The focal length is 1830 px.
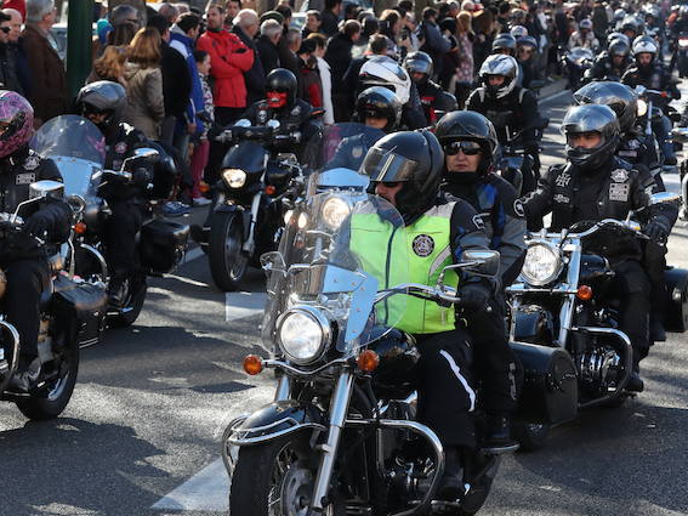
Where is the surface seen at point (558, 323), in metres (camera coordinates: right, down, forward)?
(1.03, 0.31, 8.75)

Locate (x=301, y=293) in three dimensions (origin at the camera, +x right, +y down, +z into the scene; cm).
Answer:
(-14, 12, 607)

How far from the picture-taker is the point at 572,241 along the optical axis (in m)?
8.85

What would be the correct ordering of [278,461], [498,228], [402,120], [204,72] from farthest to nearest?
1. [204,72]
2. [402,120]
3. [498,228]
4. [278,461]

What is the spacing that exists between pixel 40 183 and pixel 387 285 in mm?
2973

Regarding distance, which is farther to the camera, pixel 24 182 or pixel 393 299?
pixel 24 182

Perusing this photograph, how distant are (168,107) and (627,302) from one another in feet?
25.2

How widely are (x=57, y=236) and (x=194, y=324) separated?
9.79 feet

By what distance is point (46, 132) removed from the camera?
10.2m

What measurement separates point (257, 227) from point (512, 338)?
15.1 ft

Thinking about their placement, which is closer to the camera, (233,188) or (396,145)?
(396,145)

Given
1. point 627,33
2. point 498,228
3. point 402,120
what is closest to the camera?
point 498,228

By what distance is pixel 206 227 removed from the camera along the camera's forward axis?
1292 centimetres

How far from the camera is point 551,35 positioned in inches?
1599

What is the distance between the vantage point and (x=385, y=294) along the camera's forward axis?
6040 mm

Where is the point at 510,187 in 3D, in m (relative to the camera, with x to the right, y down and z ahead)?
(0.73, -0.31, 8.02)

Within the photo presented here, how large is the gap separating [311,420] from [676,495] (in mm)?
2311

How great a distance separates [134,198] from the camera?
11.4 m

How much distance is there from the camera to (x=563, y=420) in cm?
736

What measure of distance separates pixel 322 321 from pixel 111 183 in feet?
18.2

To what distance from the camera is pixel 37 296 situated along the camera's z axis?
843 cm

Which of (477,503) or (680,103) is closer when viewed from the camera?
(477,503)

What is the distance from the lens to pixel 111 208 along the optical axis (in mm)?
11227
